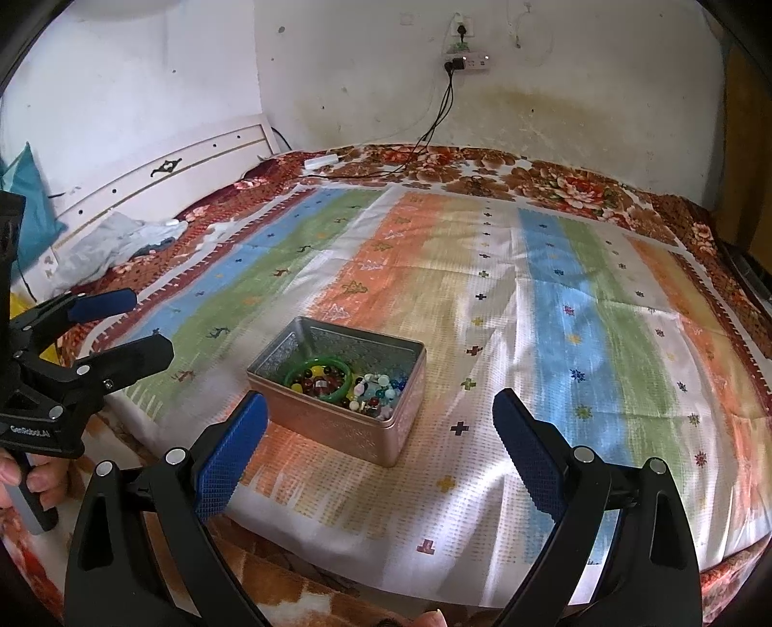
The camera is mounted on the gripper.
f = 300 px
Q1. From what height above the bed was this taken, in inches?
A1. It's 10.0 inches up.

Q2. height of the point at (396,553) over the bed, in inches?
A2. Its height is 0.6 inches.

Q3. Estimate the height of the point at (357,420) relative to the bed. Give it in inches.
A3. It's 2.7 inches up.

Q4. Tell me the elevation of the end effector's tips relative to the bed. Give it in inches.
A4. The tips are 5.6 inches up.

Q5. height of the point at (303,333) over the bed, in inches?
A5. Its height is 1.6 inches.

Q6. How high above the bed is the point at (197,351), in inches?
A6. Its height is 0.0 inches.

